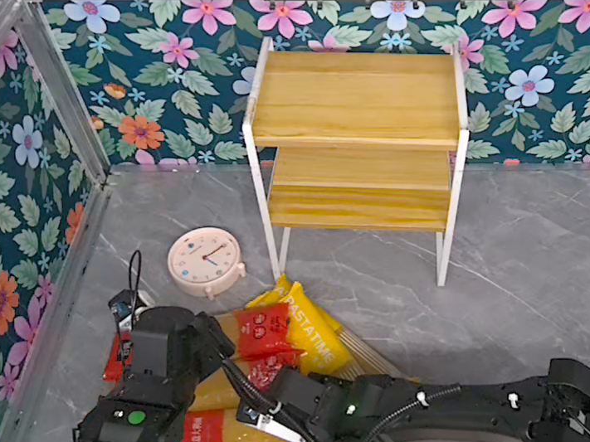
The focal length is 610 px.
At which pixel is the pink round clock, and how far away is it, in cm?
(207, 261), 105.7 cm
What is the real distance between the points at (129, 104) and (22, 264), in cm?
34.7
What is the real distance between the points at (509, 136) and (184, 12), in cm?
64.9
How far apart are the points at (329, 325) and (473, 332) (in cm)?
23.9
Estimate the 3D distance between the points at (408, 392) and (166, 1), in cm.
74.9
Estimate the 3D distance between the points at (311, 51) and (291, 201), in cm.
28.2
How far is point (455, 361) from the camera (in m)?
0.947
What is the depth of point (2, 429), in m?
0.958
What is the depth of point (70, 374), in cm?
96.3
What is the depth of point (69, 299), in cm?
107.3
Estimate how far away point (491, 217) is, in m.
1.150
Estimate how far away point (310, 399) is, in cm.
67.9
